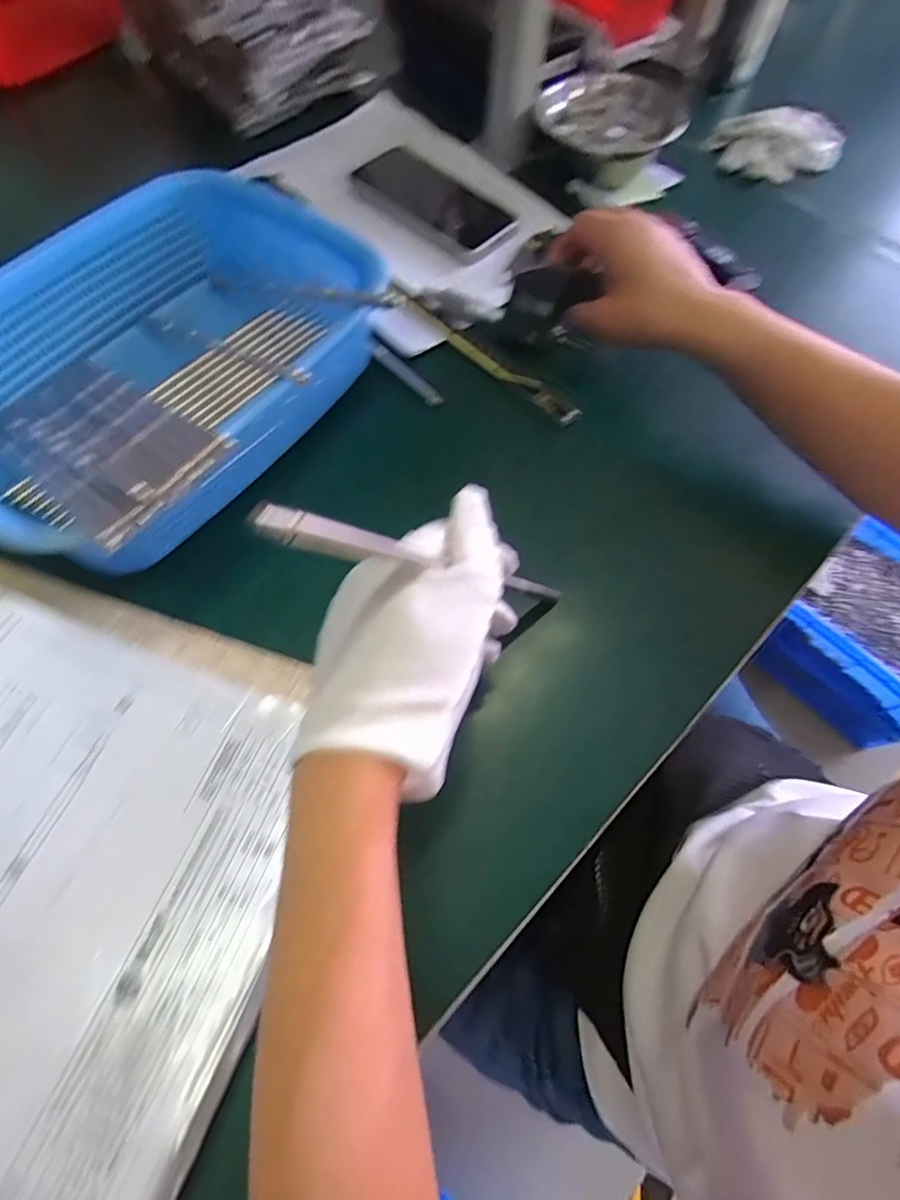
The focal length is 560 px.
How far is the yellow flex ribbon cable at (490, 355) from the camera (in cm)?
43.6
